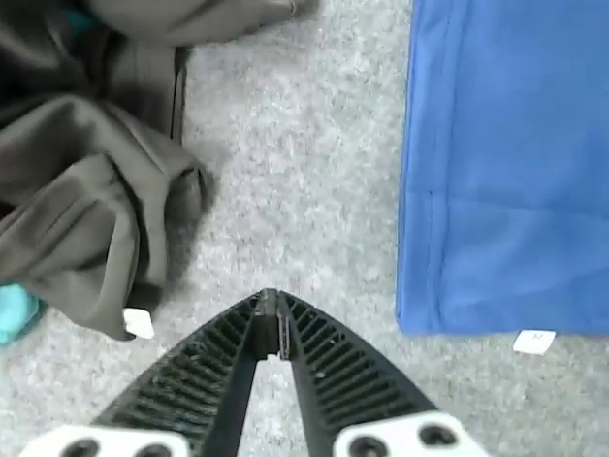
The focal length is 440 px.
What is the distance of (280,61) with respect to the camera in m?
0.192

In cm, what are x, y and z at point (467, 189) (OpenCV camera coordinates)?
(7.1, -1.7, 19.5)

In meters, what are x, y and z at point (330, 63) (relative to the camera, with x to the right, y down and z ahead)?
(0.011, -0.071, 0.191)

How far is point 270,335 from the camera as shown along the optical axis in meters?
0.118

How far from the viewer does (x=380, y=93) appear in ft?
0.629

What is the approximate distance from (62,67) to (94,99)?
15mm

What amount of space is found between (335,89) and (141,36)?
8.2 cm

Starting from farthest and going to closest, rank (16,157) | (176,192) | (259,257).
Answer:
(259,257)
(176,192)
(16,157)

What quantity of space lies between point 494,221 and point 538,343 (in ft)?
0.208

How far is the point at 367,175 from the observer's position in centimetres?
19.8

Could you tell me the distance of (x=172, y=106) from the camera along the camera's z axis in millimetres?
195

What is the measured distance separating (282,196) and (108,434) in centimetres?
13.9

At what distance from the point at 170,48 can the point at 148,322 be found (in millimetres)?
116

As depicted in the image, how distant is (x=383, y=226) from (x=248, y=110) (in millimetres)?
80

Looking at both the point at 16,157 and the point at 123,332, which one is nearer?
the point at 16,157

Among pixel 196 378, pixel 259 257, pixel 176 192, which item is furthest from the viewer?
pixel 259 257

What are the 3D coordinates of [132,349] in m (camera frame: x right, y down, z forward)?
(-0.086, 0.061, 0.220)

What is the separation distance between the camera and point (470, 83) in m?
0.188

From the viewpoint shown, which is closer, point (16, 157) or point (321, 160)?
point (16, 157)

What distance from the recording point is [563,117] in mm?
188

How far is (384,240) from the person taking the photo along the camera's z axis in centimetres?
20.2

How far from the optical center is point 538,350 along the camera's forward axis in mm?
206

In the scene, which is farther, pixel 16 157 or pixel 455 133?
pixel 455 133
